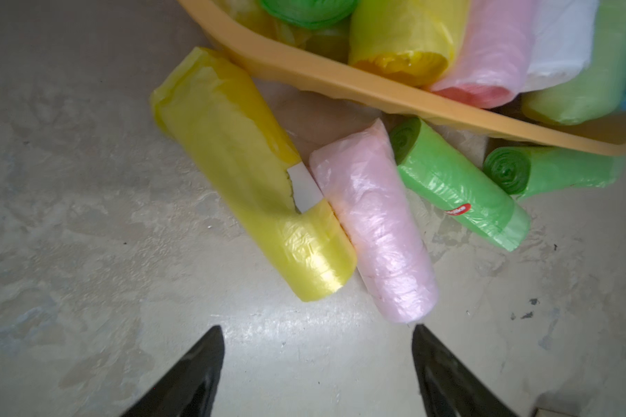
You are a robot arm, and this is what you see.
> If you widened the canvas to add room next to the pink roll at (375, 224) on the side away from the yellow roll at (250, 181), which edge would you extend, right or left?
right
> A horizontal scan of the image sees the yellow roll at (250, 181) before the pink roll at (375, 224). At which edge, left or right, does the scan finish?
right
